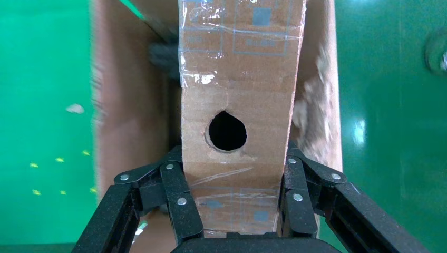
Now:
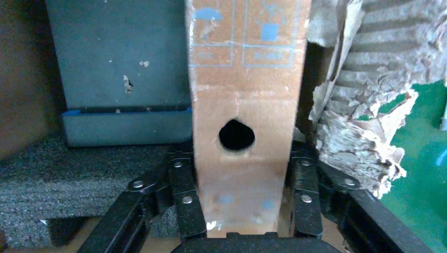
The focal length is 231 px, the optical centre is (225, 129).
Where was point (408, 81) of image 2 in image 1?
[326, 137]
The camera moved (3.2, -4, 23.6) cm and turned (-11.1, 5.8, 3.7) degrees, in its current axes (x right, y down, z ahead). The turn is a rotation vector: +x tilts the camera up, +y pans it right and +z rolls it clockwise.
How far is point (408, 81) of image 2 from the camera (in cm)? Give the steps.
Same point in image 1: (326, 137)
Lens distortion: small
Without the rotation = (326, 137) rotated by (11.1, -5.8, -3.7) degrees = (299, 87)
Shift in x = 299 - 408 = -109 px
Pixels from centre = 299 - 225 = 74 px
Depth = (focal length × move right - pixels from centre × move ahead) / shift = (231 × 3.2 - 74 × 23.6) / (-109) = (739.2 - 1746.4) / (-109) = -1007.2 / (-109) = 9.2 cm
